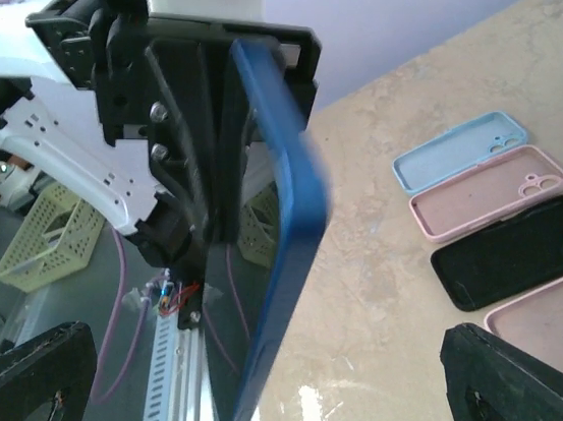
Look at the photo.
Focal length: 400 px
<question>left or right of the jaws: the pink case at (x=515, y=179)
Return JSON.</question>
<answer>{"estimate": "right"}</answer>
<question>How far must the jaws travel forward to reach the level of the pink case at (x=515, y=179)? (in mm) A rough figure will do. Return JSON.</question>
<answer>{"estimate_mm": 341}</answer>
